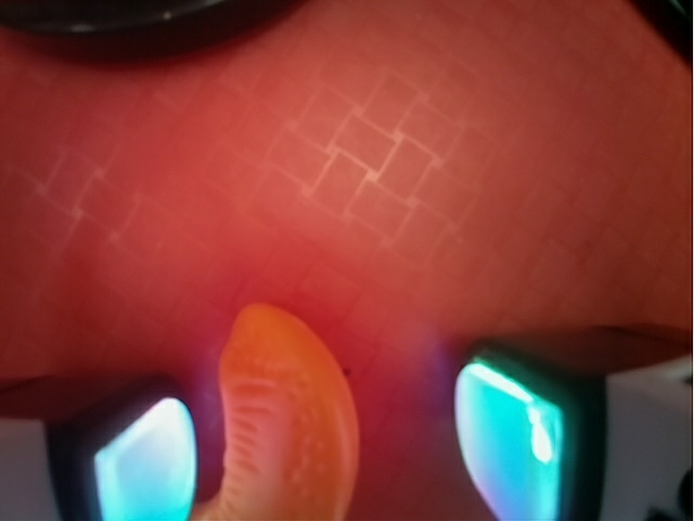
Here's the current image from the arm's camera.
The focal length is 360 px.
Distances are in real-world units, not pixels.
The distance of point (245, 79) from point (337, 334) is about 2 inches.
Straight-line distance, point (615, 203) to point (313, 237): 2 inches.
